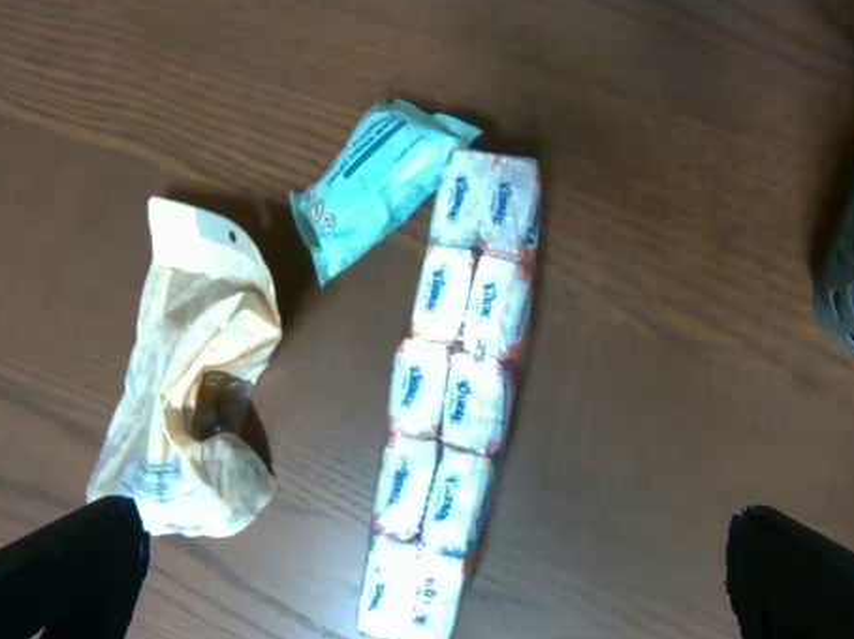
1. Current distance from fingertips to the teal packet in centimeters? Roughly is fine. Tell me briefly.
The fingertips are 30 cm from the teal packet.
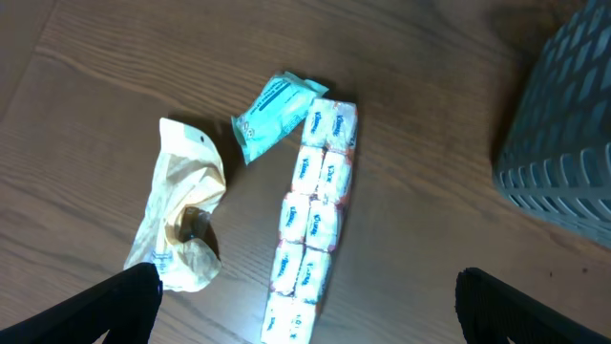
2. Current distance from fingertips to the teal packet in centimeters? Roughly is fine. Tell me briefly.
The fingertips are 30 cm from the teal packet.
